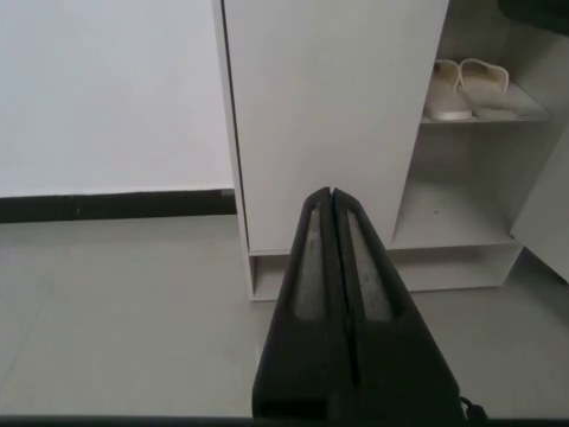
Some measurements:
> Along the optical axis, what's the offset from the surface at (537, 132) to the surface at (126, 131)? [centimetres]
The gap is 16.4 cm.
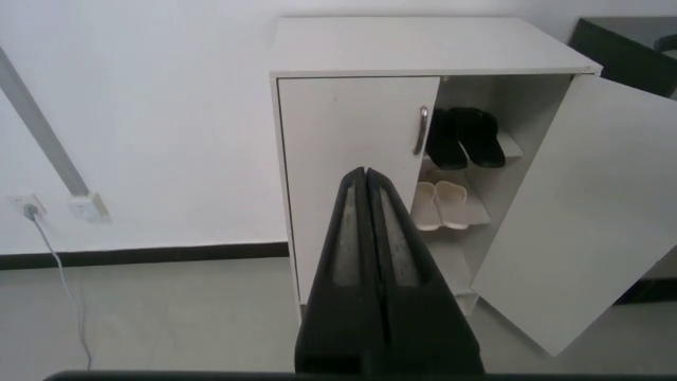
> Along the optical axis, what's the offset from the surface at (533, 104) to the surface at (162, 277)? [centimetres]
The gap is 41.7 cm.
